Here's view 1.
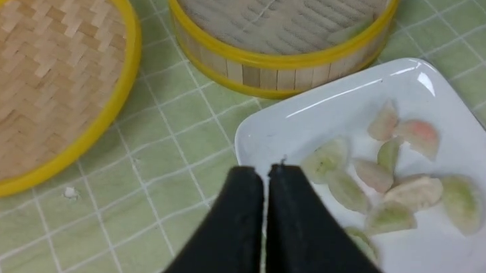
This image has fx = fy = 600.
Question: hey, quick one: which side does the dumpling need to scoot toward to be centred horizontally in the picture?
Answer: left

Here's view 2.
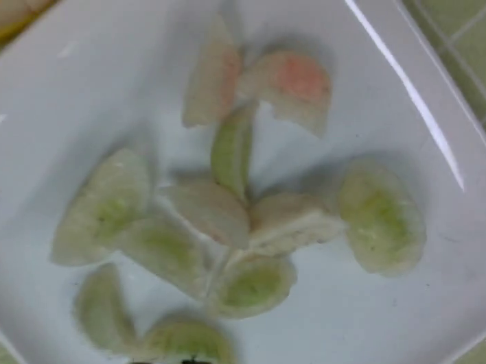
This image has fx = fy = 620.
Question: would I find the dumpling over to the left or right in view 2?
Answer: left

